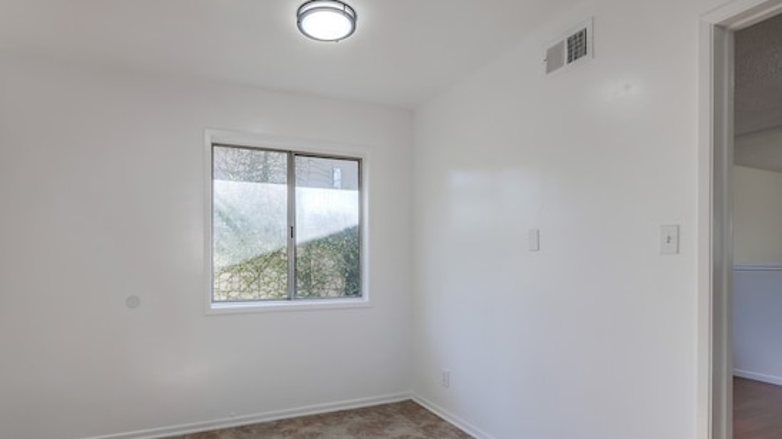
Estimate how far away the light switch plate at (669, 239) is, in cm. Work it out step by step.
Endpoints: (669, 224), (669, 254)
Real size: about 12.9 cm
Size in the image = 254 - 224 = 30 px
Focal length: about 430 px
Depth = focal length * real size / size in the image = 430 * 12.9 / 30 = 184.9 cm
